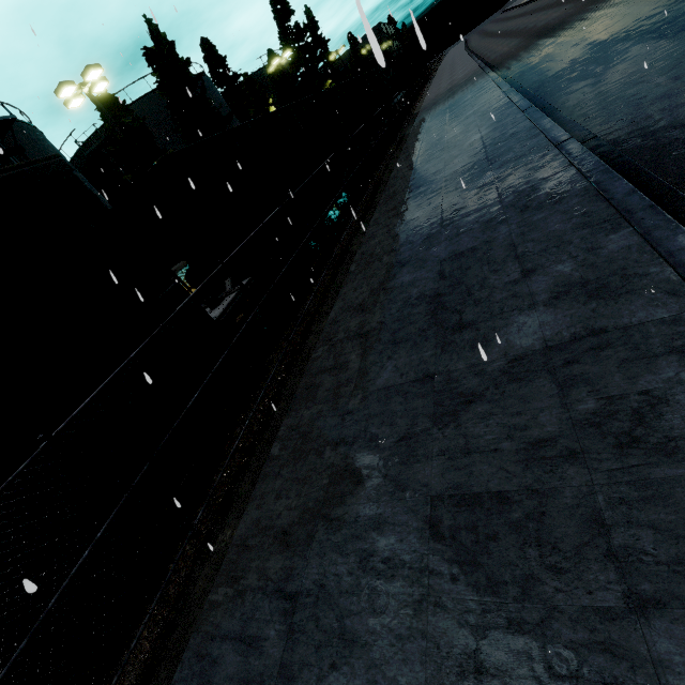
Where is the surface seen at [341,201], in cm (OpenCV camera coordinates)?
(-3, -715, 1739)

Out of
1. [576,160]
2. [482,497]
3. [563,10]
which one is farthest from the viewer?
[563,10]

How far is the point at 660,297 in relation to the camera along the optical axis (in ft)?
10.8

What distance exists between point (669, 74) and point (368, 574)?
11359 mm

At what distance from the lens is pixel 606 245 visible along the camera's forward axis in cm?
423

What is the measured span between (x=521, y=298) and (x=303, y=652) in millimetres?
4336

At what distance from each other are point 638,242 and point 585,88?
9.25m

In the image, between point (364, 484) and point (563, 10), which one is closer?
point (364, 484)

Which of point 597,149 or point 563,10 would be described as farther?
point 563,10

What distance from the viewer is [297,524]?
3.72 m

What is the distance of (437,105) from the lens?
2419 centimetres

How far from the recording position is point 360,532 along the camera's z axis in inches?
127

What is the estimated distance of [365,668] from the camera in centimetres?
243

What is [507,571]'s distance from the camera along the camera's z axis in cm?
239

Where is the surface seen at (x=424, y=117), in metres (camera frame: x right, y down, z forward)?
(5.58, -15.36, 23.34)

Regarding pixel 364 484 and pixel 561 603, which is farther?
pixel 364 484

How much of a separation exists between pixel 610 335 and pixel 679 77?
7939mm

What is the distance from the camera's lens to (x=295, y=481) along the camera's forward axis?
4.23m

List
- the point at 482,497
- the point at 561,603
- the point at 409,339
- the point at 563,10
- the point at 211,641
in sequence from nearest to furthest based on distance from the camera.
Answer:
the point at 561,603, the point at 482,497, the point at 211,641, the point at 409,339, the point at 563,10

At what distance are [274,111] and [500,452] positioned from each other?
482 inches

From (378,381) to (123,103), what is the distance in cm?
2718

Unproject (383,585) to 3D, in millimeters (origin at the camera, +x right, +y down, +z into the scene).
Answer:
(333, 1969, 2770)

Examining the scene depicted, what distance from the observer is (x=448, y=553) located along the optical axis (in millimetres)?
2676
